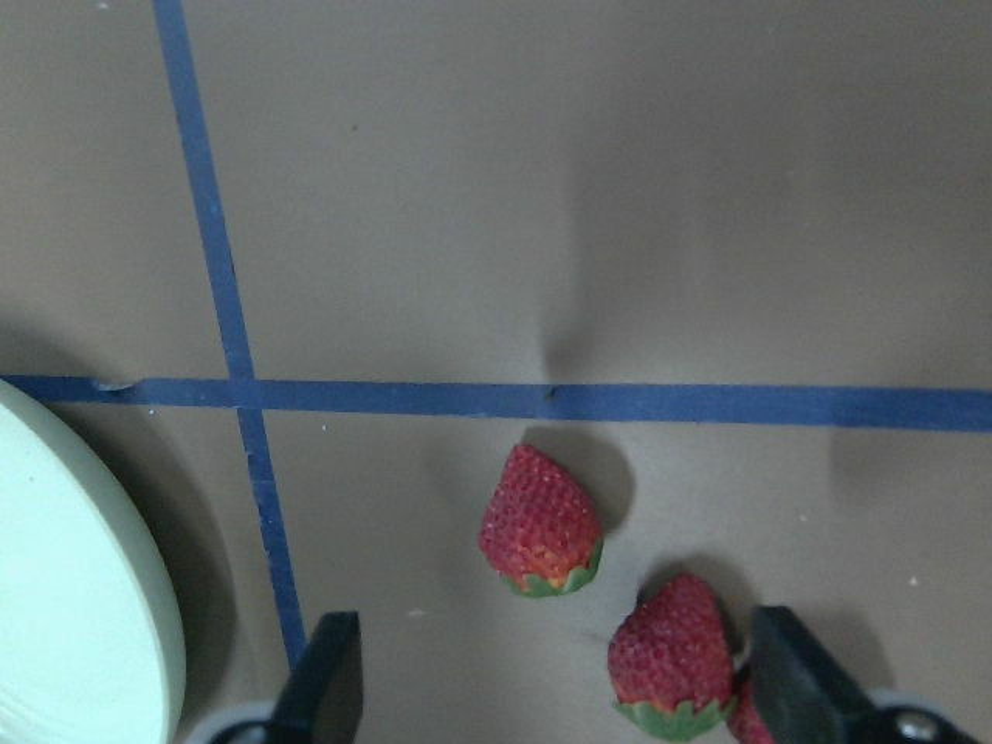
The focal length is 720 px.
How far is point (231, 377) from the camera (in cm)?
22.6
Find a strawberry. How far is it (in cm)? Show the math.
Location: (543, 533)
Edge pixels: (519, 592), (568, 475)
Size in the image = sqrt((568 - 519)^2 + (592 - 475)^2) = 127 px
Real size ≈ 3.2 cm
Distance from the camera = focal length * real size / size in the image = 720 * 3.2 / 127 = 18.1 cm
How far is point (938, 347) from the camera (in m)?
0.156
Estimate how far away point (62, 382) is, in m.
0.251
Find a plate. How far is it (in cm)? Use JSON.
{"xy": [90, 628], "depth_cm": 27.9}
